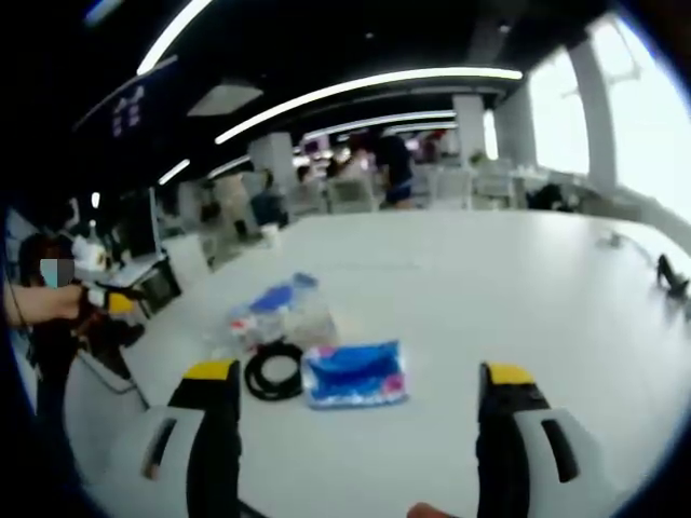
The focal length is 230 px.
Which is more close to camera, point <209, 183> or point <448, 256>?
point <448, 256>
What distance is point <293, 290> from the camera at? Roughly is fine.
52 centimeters
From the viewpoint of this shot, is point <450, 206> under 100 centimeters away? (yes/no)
no
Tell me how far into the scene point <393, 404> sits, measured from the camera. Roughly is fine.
24 centimeters
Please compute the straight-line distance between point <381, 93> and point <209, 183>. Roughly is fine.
441 centimeters
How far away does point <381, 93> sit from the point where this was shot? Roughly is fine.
408 centimeters
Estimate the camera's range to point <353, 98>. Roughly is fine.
425 centimeters
